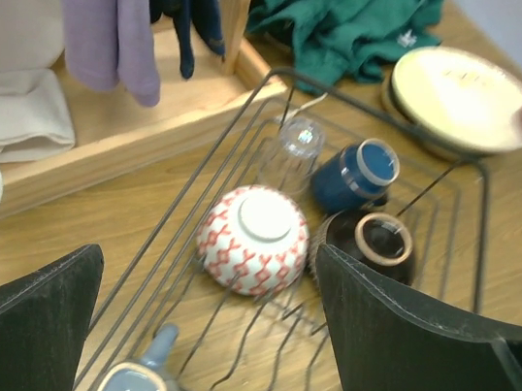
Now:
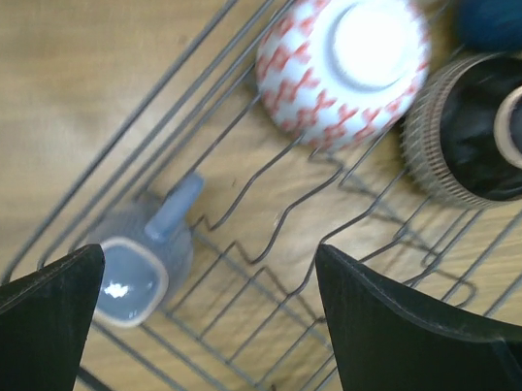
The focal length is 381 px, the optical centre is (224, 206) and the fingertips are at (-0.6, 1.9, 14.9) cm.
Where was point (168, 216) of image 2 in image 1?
[157, 348]
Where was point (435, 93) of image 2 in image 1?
[319, 239]
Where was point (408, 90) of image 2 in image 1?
[300, 238]
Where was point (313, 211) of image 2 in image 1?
[271, 349]
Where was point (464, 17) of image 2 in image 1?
[320, 199]
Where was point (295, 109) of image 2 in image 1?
[231, 266]
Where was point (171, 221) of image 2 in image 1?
[160, 351]
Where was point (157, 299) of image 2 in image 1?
out of view
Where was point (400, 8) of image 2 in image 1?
[275, 195]
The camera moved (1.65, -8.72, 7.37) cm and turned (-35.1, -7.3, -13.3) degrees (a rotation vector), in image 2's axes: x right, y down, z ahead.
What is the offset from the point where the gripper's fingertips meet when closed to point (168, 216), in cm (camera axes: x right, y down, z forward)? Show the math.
In image 1: (157, 348)
Lens distortion: small
Without the rotation = (157, 348) rotated by (35.1, 7.3, 13.3) degrees = (206, 95)
Parallax in y = 95 − 216 = -121 px
Pixels from centre = 95 − 206 = -111 px
Depth = (focal length × move down − pixels from centre × move ahead) / parallax = (381 × (-8.72) − (-111) × 7.37) / (-121) = (-3322.32 − (-818.07)) / (-121) = -2504.25 / (-121) = 20.7 cm
Right of the camera = (x − centre x) × depth / focal length = (168 − 224) × 20.7 / 381 = -3.0 cm
Down from the camera = (y − centre y) × depth / focal length = (216 − 206) × 20.7 / 381 = 0.5 cm
From the fingertips = (right, down, depth) − fingertips = (-3.0, 0.5, 20.7) − (-0.6, 1.9, 14.9) = (-2.4, -1.4, 5.8) cm
Between the fingers? no
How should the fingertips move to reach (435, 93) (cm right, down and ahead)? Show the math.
In image 1: (319, 239)
Lens distortion: small
Without the rotation = (319, 239) rotated by (35.1, 7.3, 13.3) degrees = (409, 17)
Parallax in y = 17 − 93 = -76 px
Pixels from centre = 17 − 206 = -189 px
Depth = (focal length × move down − pixels from centre × move ahead) / parallax = (381 × (-8.72) − (-189) × 7.37) / (-76) = (-3322.32 − (-1392.93)) / (-76) = -1929.39 / (-76) = 25.4 cm
Right of the camera = (x − centre x) × depth / focal length = (435 − 224) × 25.4 / 381 = 14.1 cm
Down from the camera = (y − centre y) × depth / focal length = (93 − 206) × 25.4 / 381 = -7.5 cm
From the fingertips = (right, down, depth) − fingertips = (14.1, -7.5, 25.4) − (-0.6, 1.9, 14.9) = (14.7, -9.4, 10.5) cm
Between the fingers? no
